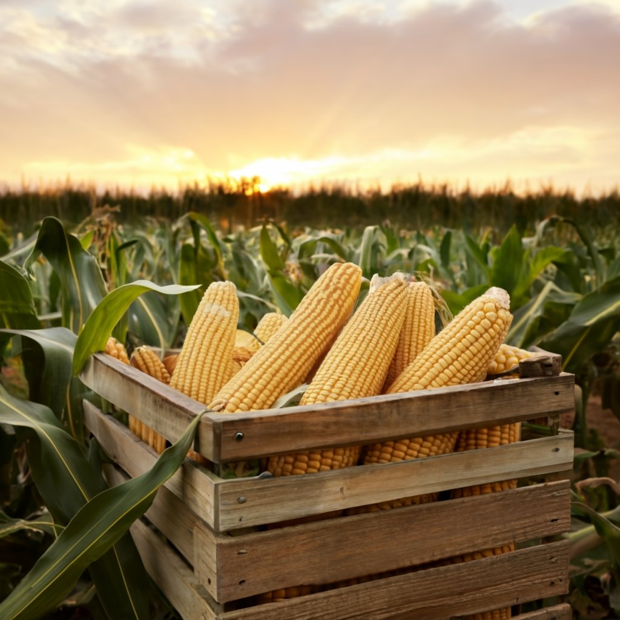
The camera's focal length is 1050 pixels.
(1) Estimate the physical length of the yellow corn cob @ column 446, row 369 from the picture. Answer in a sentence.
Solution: From one end to the other, the yellow corn cob @ column 446, row 369 is roughly 22 cm.
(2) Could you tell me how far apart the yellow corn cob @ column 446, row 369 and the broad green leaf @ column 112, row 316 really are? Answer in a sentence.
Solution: The straight-line distance between the yellow corn cob @ column 446, row 369 and the broad green leaf @ column 112, row 316 is 33 cm.
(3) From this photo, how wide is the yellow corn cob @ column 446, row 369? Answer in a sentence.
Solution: The real width of the yellow corn cob @ column 446, row 369 is roughly 5 cm.
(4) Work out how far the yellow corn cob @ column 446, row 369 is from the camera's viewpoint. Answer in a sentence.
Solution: The yellow corn cob @ column 446, row 369 appears at a camera distance of 90 cm.
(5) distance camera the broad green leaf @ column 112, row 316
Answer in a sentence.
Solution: The broad green leaf @ column 112, row 316 appears at a camera distance of 102 cm.
